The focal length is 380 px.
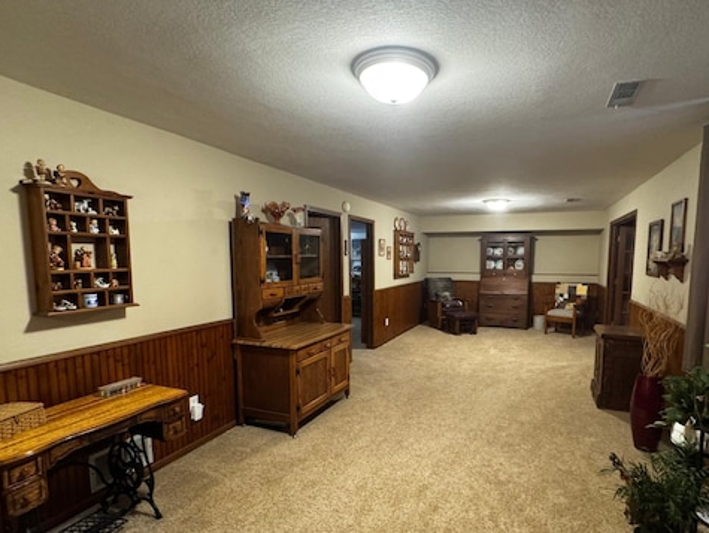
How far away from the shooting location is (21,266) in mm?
2176

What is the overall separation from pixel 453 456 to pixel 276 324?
199cm

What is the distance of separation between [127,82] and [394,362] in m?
4.05

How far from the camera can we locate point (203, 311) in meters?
3.14

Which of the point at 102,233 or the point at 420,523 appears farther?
the point at 102,233

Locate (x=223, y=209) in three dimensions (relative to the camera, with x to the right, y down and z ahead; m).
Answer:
(-1.03, -0.44, 3.32)

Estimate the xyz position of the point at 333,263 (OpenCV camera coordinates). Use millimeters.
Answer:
(-220, -13, 5019)

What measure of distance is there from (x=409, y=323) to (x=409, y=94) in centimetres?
576

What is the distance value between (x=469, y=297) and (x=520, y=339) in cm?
176

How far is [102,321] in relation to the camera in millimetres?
2502

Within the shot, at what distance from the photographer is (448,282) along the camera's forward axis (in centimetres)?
783

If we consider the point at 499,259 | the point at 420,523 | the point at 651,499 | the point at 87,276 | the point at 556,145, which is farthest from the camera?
the point at 499,259

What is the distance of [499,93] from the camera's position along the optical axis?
200 centimetres

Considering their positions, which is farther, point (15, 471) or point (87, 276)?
point (87, 276)

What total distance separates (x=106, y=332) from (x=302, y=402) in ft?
4.74

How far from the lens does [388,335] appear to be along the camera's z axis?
627cm

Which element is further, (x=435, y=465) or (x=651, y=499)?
(x=435, y=465)

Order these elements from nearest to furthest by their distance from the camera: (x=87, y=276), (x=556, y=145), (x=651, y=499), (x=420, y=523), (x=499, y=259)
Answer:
1. (x=651, y=499)
2. (x=420, y=523)
3. (x=87, y=276)
4. (x=556, y=145)
5. (x=499, y=259)

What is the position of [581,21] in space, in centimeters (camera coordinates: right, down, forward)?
(83, -88, 137)

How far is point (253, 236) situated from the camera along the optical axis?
10.6ft

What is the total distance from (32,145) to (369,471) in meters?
2.65

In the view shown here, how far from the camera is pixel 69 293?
2260mm

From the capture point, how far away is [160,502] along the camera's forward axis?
2.32 meters
